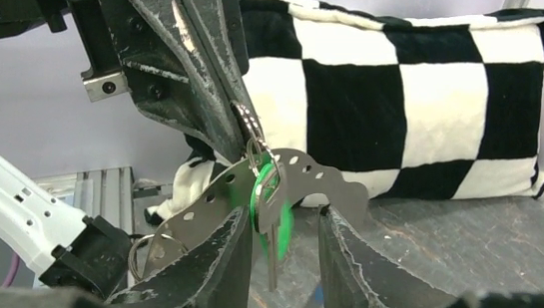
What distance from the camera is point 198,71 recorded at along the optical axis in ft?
0.495

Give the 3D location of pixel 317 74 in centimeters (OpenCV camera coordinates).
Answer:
(6.3, -10.8, 58.5)

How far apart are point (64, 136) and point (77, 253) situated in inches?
13.69

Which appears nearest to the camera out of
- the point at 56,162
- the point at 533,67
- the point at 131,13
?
the point at 131,13

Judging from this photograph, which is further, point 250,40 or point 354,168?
point 354,168

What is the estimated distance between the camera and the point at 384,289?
7.6 centimetres

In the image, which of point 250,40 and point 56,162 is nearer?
point 250,40

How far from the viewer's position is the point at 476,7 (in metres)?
0.785

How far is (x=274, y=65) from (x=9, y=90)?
40.5 centimetres

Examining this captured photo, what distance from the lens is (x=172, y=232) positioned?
0.151 m

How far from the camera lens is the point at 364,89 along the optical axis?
23.59 inches

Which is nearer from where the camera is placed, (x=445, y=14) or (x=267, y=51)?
(x=267, y=51)

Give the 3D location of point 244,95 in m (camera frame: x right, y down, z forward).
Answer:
(-0.010, -0.020, 0.152)

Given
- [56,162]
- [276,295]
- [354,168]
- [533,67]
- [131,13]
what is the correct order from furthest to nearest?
1. [56,162]
2. [533,67]
3. [354,168]
4. [276,295]
5. [131,13]

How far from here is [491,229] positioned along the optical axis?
27.66 inches

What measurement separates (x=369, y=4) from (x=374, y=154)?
0.904ft

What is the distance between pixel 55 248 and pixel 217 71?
355mm

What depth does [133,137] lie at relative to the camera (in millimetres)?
757

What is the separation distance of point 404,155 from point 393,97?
91 mm

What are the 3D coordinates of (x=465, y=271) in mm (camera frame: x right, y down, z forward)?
(290, 176, 626)

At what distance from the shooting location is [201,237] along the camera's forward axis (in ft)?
0.497

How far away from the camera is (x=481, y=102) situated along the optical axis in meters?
0.650

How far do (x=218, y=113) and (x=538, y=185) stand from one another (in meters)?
0.802
